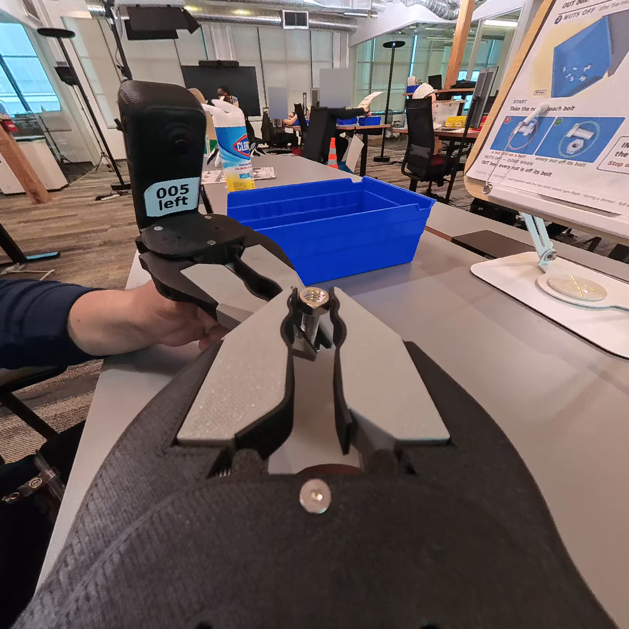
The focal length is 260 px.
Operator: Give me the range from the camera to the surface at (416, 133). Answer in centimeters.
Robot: 255.9 centimeters
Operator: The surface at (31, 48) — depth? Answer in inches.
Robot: 174.7 inches
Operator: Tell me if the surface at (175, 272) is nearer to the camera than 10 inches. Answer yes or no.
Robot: Yes
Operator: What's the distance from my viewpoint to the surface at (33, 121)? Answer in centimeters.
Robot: 457.3 centimeters
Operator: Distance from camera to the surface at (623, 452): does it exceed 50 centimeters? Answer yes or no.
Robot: No
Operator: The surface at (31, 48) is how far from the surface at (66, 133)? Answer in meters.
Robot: 1.181 meters
